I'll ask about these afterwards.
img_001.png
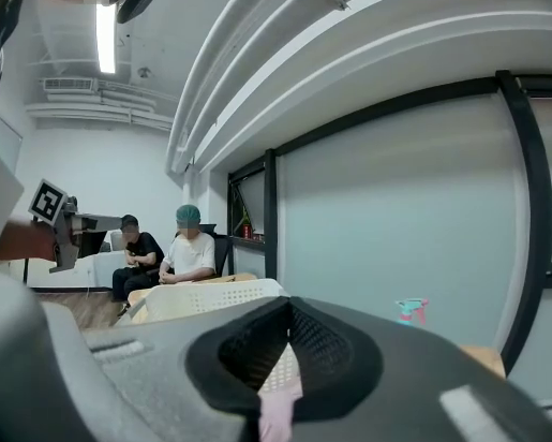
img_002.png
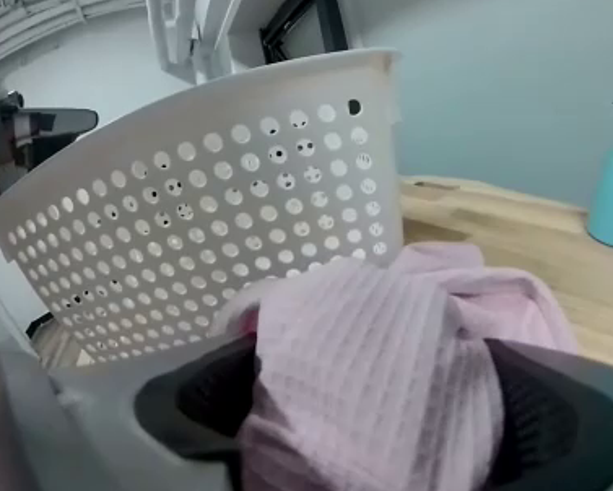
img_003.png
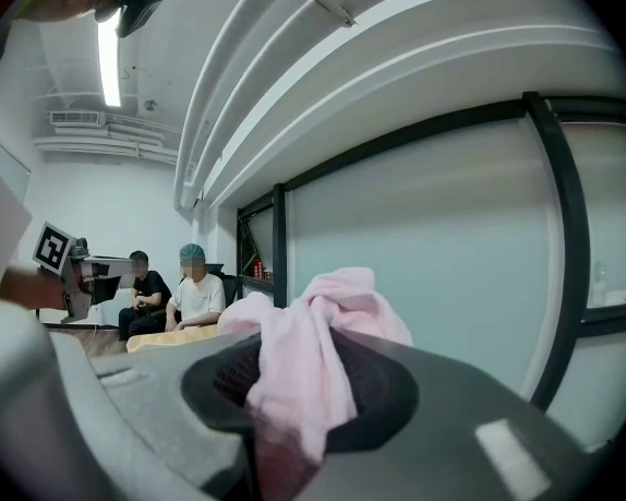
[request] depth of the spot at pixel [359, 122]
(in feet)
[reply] 2.1 feet
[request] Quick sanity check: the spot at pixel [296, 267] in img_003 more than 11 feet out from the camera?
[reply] no
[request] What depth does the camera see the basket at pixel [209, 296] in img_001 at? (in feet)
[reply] 1.4 feet
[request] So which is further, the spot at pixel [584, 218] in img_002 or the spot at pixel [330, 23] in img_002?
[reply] the spot at pixel [330, 23] in img_002
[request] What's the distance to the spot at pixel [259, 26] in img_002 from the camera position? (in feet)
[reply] 5.0 feet
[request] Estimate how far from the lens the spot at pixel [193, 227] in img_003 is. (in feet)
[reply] 7.3 feet
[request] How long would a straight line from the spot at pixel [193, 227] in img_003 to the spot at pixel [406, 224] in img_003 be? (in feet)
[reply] 9.2 feet
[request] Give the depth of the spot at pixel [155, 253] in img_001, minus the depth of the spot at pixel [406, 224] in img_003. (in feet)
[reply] 2.7 feet
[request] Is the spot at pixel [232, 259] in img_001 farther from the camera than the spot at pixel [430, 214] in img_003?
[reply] yes
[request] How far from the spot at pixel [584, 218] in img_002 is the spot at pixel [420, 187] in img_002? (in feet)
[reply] 1.1 feet
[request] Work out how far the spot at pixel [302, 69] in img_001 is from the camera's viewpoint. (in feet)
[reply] 2.4 feet
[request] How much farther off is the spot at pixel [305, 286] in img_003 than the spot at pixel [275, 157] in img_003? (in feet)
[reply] 1.0 feet
